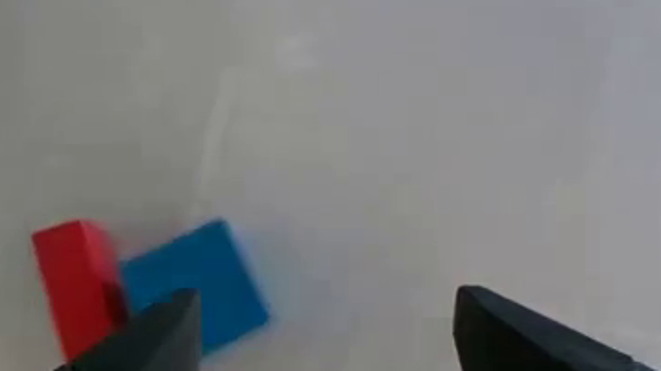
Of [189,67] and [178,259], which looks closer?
[178,259]

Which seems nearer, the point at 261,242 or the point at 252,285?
the point at 252,285

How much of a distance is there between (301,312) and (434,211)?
0.05 meters

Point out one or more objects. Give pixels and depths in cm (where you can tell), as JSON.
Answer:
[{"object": "red bar", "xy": [72, 281], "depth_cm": 14.2}, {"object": "blue block", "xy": [200, 281]}]

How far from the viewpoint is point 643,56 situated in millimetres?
195

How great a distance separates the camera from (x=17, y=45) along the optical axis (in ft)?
0.56

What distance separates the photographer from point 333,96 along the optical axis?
0.591 ft

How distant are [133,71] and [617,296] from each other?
157 millimetres

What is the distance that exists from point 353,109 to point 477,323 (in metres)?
0.10

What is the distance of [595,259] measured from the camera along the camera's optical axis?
18.3 centimetres

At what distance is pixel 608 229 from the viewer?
18.4 centimetres

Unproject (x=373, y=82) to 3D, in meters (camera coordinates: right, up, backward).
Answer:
(0.012, 0.031, -0.182)

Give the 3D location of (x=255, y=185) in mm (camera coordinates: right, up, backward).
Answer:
(-22, 0, -173)

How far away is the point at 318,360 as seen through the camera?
0.17 meters

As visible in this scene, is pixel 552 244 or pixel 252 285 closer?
pixel 252 285

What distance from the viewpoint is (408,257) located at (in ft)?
0.58

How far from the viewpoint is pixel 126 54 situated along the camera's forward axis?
0.571 feet

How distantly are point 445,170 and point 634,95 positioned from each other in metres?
0.07
